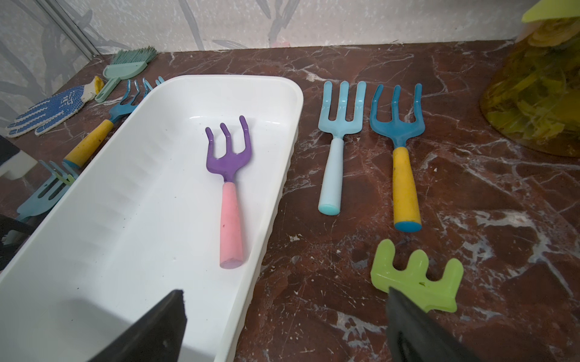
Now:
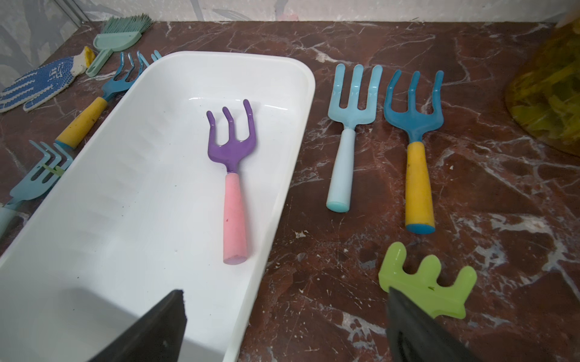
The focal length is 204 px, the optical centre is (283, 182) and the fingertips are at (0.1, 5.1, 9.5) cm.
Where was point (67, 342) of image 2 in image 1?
[63, 351]
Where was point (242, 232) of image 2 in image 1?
[238, 236]
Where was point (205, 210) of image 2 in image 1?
[203, 219]
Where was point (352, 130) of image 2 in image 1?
[340, 139]
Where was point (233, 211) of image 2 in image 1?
[229, 217]
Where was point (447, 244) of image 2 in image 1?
[436, 241]
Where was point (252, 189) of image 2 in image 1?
[247, 197]
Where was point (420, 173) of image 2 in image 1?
[404, 175]
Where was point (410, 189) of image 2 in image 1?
[396, 190]
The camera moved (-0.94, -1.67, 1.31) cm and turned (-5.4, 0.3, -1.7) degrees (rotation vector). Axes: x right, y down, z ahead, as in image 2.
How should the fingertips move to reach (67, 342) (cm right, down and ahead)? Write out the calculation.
In image 1: (63, 351)
Lens distortion: small
Corrected for the turn = (63, 351) rotated by (5.4, -0.3, 1.7) degrees = (71, 316)
Shift in y = 316 − 342 = -26 px
Pixels from centre = 316 − 182 = 134 px
Depth = (focal length × move down − pixels from centre × move ahead) / shift = (204 × (-1.67) − 134 × 1.31) / (-26) = (-340.68 − 175.54) / (-26) = -516.22 / (-26) = 19.9 cm
Right of the camera ≈ -21.1 cm
Down from the camera ≈ 14.7 cm
From the fingertips = (right, down, depth) − fingertips = (-21.1, 14.7, 19.9) − (0.1, 5.1, 9.5) = (-21.2, 9.6, 10.4) cm
Between the fingers? no
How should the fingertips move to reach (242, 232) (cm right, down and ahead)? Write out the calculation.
In image 1: (238, 236)
Lens distortion: small
Corrected for the turn = (238, 236) rotated by (5.4, -0.3, 1.7) degrees = (237, 215)
Shift in y = 215 − 232 = -17 px
Pixels from centre = 215 − 182 = 33 px
Depth = (focal length × move down − pixels from centre × move ahead) / shift = (204 × (-1.67) − 33 × 1.31) / (-17) = (-340.68 − 43.23) / (-17) = -383.91 / (-17) = 22.6 cm
Right of the camera ≈ -4.5 cm
Down from the camera ≈ 5.2 cm
From the fingertips = (right, down, depth) − fingertips = (-4.5, 5.2, 22.6) − (0.1, 5.1, 9.5) = (-4.6, 0.1, 13.1) cm
Between the fingers? no
